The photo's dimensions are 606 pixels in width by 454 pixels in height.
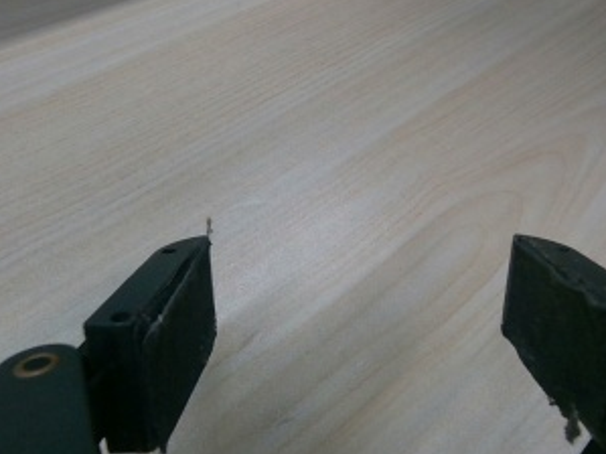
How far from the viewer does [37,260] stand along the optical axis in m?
0.125

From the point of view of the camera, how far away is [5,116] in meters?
0.146

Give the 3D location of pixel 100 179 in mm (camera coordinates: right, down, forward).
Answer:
(-62, -15, 139)

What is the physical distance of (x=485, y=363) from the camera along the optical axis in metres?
0.123

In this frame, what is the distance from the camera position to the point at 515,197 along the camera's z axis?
0.501ft

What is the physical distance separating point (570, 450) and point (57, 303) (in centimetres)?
14.3

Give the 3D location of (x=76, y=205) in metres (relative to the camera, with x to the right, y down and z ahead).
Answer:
(-0.067, -0.006, 0.134)

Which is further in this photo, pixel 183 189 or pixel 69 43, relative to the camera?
pixel 69 43

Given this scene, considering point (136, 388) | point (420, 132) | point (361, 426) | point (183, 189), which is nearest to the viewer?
point (136, 388)

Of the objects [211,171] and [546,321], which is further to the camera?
[211,171]

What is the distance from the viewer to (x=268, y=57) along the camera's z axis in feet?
0.564

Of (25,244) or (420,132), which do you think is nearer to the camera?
(25,244)

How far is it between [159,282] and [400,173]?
0.101 metres

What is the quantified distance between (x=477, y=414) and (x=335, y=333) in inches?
1.74

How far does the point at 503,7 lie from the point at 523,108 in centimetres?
6.5

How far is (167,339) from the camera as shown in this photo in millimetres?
71

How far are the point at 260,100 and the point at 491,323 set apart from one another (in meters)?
0.109

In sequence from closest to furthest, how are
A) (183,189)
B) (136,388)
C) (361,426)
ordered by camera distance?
(136,388)
(361,426)
(183,189)

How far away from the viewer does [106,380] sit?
64 millimetres

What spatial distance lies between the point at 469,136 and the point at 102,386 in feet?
0.483

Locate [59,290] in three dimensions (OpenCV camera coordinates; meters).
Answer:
(-0.065, 0.017, 0.121)

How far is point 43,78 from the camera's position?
0.510 feet

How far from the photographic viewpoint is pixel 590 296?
69 millimetres
